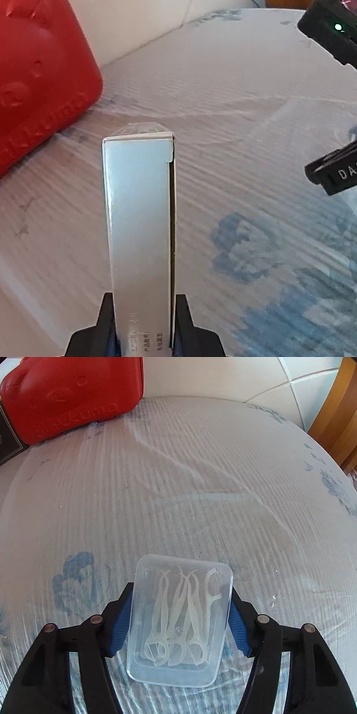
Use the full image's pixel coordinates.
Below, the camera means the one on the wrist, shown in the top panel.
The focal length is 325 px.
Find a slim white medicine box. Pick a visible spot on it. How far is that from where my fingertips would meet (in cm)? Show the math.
Where the fingertips would meet: pixel (145, 303), depth ≈ 13.1 cm
Slim white medicine box: pixel (140, 228), depth ≈ 8.2 cm
Ahead = object depth − fingertip depth = 8.2 − 13.1 = -4.9 cm
Right of the fingertips ≈ -0.1 cm
Down from the fingertips ≈ -3.2 cm
Distance = √(ahead² + right² + down²) = √((-4.9)² + (-0.1)² + (-3.2)²) = 5.9 cm
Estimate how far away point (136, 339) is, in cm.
9.0
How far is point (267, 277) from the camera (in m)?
0.245
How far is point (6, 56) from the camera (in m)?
0.324
